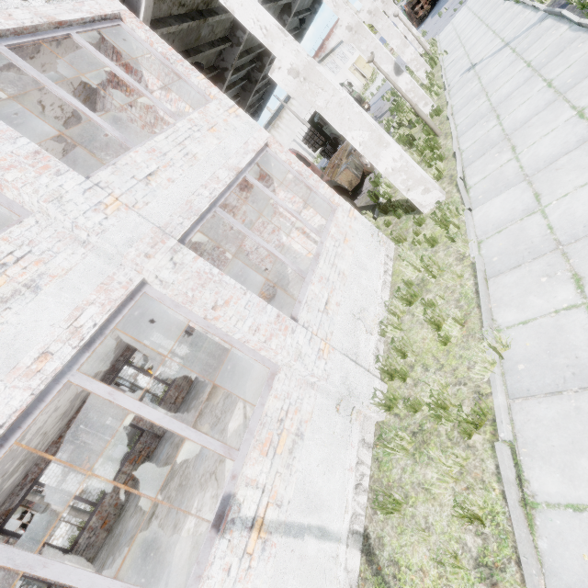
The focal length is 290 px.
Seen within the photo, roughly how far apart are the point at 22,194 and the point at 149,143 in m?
2.04

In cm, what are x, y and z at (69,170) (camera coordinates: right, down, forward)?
(-269, -148, 353)

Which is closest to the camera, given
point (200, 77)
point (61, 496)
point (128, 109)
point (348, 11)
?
point (200, 77)

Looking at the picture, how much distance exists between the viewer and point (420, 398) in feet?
14.3

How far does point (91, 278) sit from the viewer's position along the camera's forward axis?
10.9 ft

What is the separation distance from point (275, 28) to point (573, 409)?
24.8 feet

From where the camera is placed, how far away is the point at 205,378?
11.6 metres

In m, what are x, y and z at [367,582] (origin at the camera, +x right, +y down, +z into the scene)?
(0.86, 3.40, 3.46)

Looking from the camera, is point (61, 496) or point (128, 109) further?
point (61, 496)

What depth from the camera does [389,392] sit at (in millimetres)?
4535

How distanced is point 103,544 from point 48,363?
1076 cm

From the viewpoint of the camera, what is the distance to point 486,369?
3.55 m

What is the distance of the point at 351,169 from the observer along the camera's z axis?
1211cm

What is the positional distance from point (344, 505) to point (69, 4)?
896 centimetres

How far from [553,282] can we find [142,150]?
19.8ft

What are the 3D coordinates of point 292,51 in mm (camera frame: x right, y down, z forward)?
(-28, -4867, 5910)

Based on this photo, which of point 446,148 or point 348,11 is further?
point 348,11

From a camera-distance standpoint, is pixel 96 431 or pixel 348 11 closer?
pixel 348 11

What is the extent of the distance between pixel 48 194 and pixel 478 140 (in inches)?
354

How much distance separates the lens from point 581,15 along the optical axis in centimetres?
696

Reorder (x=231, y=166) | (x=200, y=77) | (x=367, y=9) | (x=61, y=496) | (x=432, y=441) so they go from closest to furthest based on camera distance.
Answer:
(x=432, y=441)
(x=231, y=166)
(x=200, y=77)
(x=367, y=9)
(x=61, y=496)

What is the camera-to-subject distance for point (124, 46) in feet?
19.8

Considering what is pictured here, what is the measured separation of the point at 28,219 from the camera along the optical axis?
324 centimetres
